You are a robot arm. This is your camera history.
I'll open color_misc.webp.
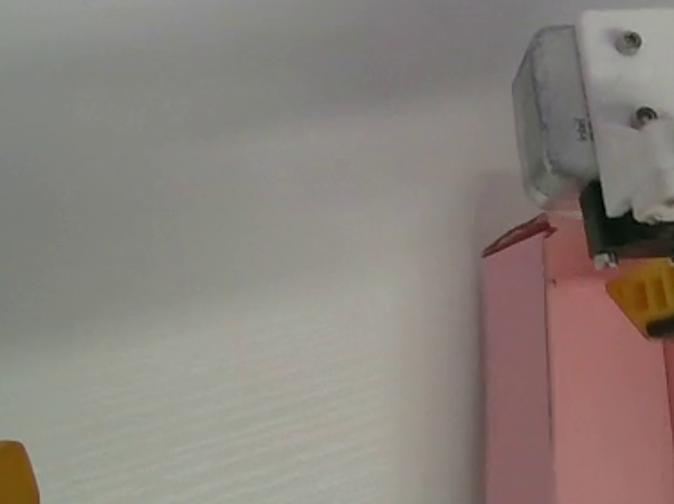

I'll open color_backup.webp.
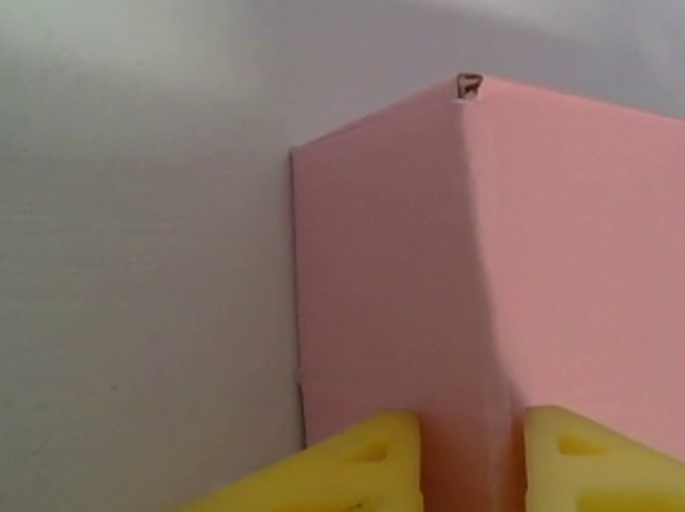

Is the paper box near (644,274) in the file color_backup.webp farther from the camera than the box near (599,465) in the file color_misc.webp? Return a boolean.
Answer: false
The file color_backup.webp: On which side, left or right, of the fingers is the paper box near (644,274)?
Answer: right
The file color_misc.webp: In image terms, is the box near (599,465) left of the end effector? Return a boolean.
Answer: false
